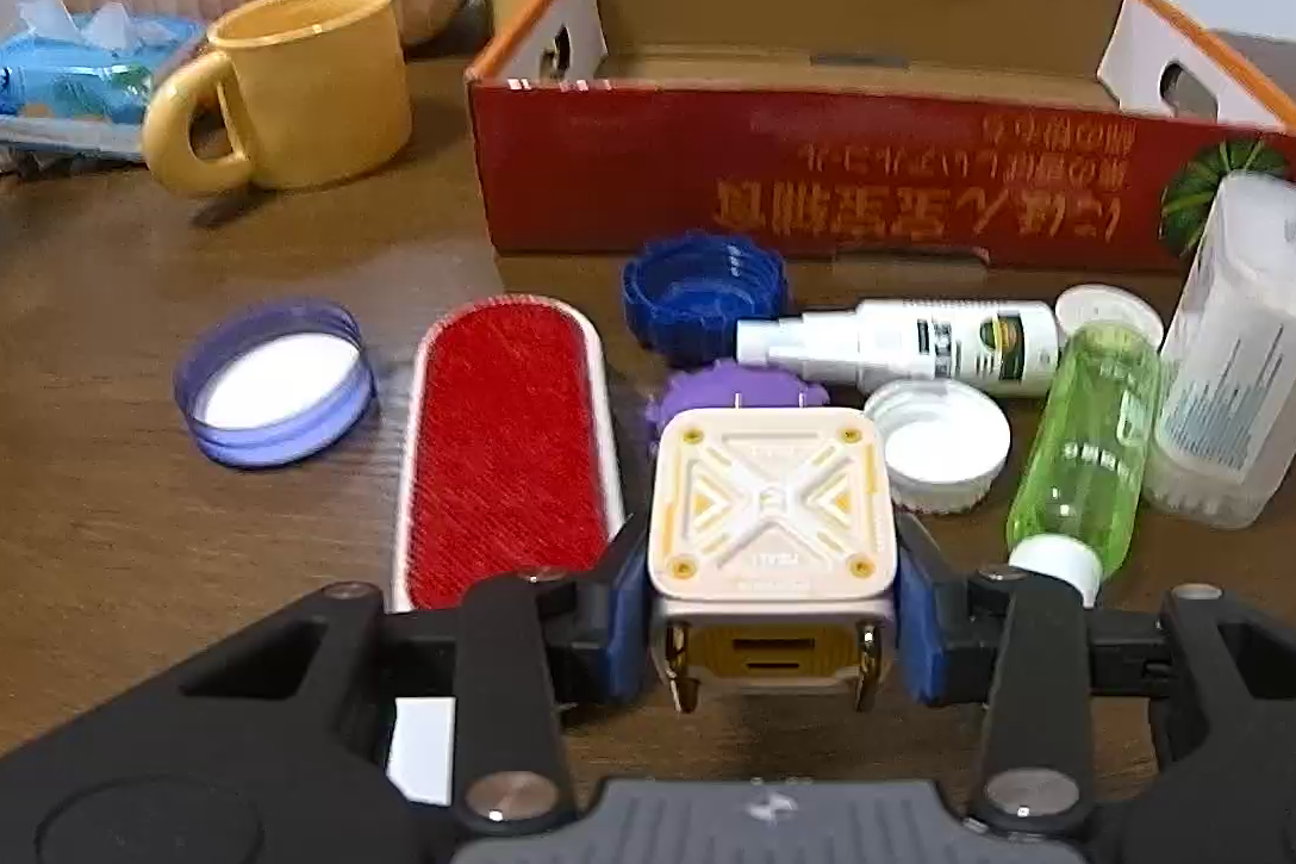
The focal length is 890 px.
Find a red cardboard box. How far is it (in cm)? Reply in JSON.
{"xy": [809, 105], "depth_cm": 29.5}
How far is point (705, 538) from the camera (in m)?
0.132
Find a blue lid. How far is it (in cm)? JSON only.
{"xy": [696, 293], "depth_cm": 29.9}
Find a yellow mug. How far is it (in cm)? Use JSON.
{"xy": [305, 73], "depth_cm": 34.5}
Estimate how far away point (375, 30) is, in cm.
36.5
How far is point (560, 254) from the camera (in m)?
0.335
